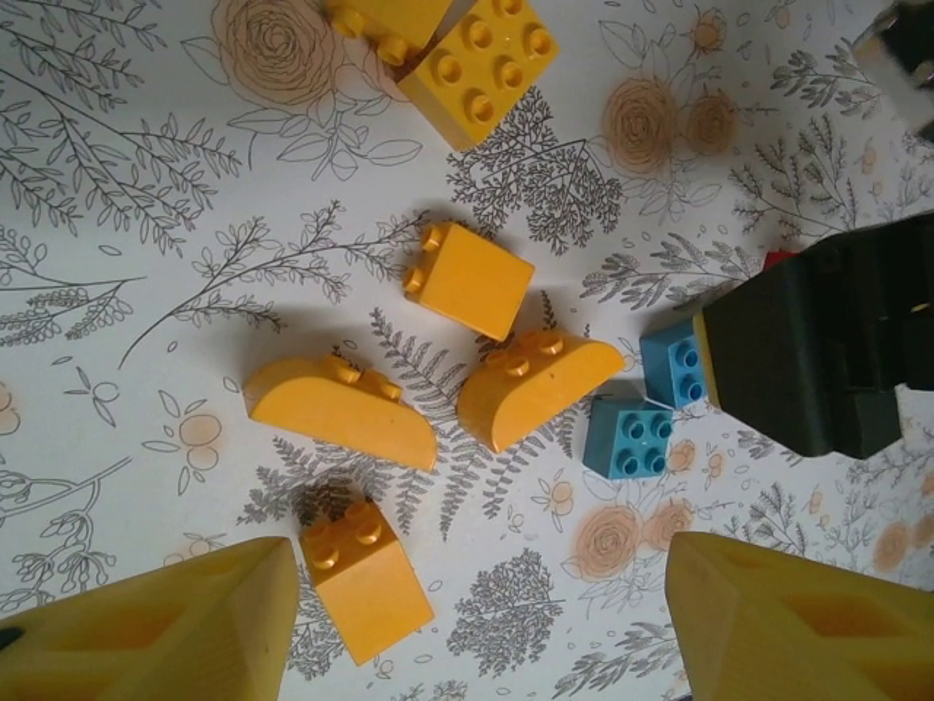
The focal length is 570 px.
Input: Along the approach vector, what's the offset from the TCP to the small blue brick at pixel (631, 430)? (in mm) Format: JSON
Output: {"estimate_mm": 134}
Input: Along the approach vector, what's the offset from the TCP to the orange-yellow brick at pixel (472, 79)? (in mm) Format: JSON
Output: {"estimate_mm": 140}
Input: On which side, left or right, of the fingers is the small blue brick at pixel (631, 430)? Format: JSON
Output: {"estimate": "right"}
